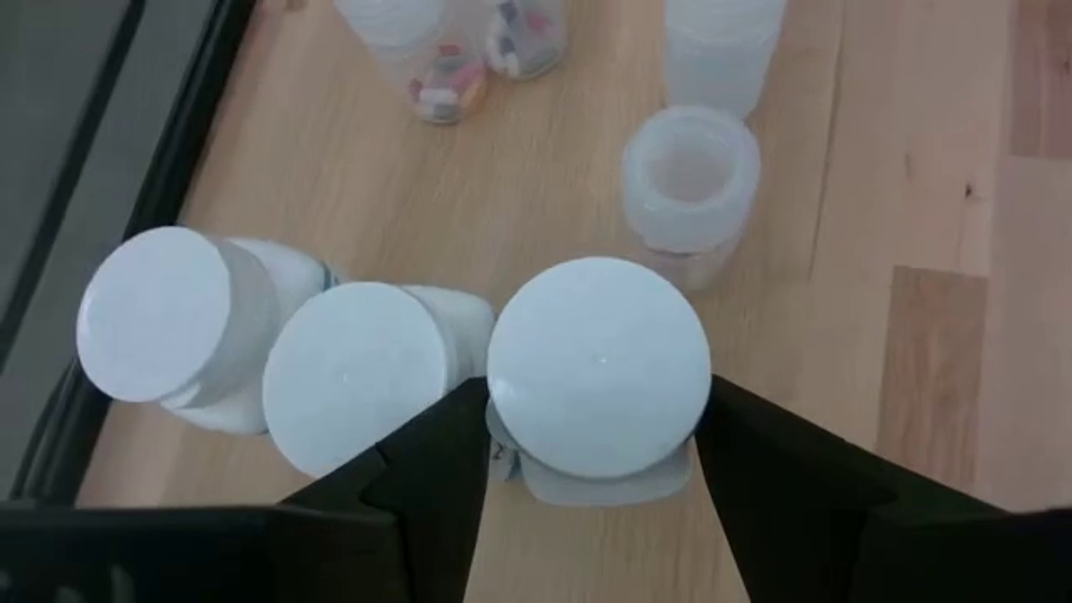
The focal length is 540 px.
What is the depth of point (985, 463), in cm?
27.6
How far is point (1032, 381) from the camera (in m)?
0.280
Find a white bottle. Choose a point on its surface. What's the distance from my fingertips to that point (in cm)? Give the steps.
Where the fingertips would meet: pixel (591, 402), depth ~ 11.0 cm
White bottle: pixel (598, 372), depth ~ 9.8 cm
Ahead = object depth - fingertip depth = 9.8 - 11.0 = -1.2 cm
Right of the fingertips ~ 0.0 cm
Down from the fingertips ~ -0.7 cm
Distance = sqrt(ahead**2 + right**2 + down**2) = sqrt((-1.2)**2 + 0.0**2 + (-0.7)**2) = 1.4 cm
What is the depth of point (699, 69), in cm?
16.1
